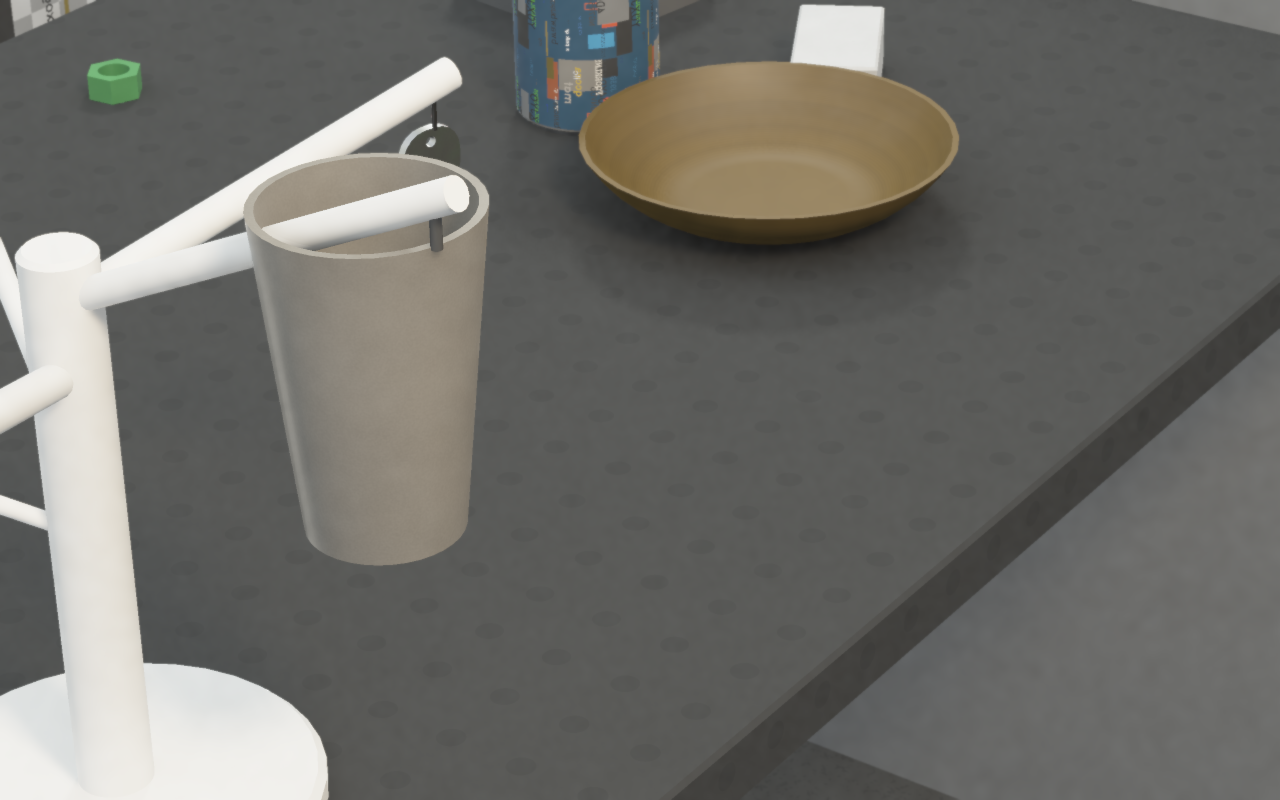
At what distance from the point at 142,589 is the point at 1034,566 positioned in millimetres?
1105

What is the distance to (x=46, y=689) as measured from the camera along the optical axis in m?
1.201

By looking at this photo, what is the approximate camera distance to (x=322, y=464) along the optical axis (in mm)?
1005

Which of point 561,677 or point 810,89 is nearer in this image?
point 561,677

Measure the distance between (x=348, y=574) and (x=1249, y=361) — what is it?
0.965 meters

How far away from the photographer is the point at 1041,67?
1.726 meters

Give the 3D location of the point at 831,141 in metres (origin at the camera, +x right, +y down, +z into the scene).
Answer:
(0.095, -0.129, 1.625)

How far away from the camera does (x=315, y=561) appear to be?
1303 millimetres

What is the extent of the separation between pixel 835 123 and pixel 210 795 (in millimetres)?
613

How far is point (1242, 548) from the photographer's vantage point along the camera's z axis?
2173 millimetres

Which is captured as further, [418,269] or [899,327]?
[899,327]

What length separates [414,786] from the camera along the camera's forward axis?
3.832 feet

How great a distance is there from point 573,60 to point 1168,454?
0.697 m

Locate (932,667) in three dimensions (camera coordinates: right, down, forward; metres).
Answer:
(0.213, 0.195, 2.381)

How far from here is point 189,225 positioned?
3.542 ft

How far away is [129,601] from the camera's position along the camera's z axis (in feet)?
3.646
